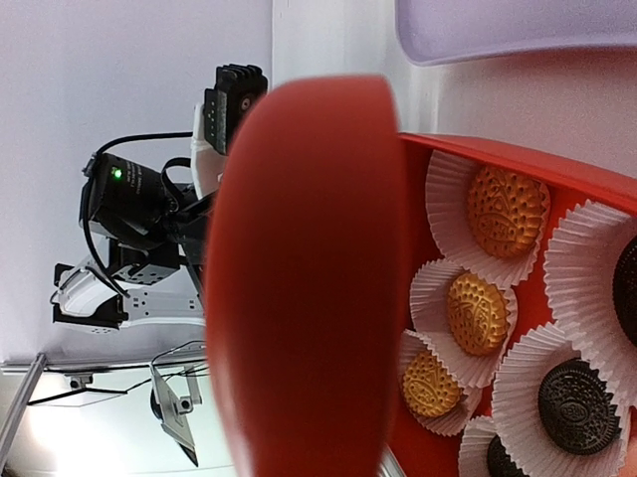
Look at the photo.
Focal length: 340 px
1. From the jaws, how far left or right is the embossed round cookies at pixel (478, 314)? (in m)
Looks like 0.093m right.
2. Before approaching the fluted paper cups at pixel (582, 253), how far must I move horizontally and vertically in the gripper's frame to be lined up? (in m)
Move 0.102m right and 0.039m up.
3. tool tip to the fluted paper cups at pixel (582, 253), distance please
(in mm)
My estimate: 112mm.
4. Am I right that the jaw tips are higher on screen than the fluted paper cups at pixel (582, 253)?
No.
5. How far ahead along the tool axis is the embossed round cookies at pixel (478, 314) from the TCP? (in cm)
Roughly 7.2cm.
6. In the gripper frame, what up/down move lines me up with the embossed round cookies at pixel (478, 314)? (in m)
Move the gripper 0.025m down.
